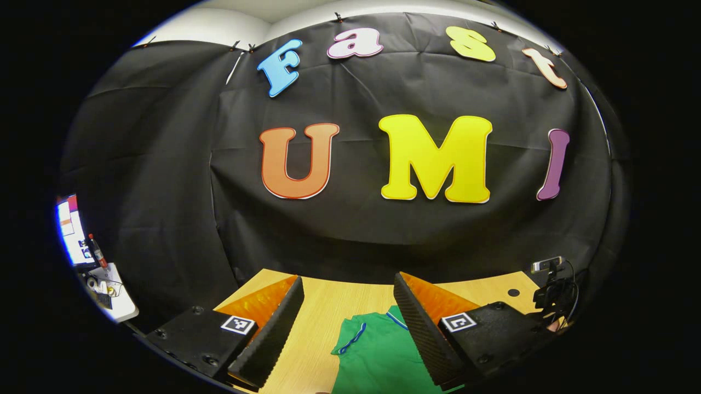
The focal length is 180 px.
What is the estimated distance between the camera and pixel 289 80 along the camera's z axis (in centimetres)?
50.3

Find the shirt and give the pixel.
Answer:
(378, 353)

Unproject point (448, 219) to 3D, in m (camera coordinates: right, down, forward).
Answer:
(0.300, 0.067, 0.476)

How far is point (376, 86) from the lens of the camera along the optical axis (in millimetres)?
447

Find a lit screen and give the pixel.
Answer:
(70,229)

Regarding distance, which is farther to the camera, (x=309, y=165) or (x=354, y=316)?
(x=309, y=165)

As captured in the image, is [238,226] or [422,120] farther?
[238,226]

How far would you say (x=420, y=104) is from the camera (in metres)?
0.420

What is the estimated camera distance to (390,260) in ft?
1.822

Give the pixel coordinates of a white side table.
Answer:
(116, 301)

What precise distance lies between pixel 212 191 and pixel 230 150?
0.227 m

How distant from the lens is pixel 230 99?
53.8 cm

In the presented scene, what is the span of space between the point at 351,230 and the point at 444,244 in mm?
314

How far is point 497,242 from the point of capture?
448mm

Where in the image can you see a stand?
[551, 295]

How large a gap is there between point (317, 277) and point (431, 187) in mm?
550

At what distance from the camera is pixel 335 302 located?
1.443 ft

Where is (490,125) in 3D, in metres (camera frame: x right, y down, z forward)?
(0.425, -0.256, 0.358)

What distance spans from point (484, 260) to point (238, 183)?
100.6 cm

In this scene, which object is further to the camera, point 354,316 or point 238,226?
point 238,226

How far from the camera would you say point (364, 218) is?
0.538 m
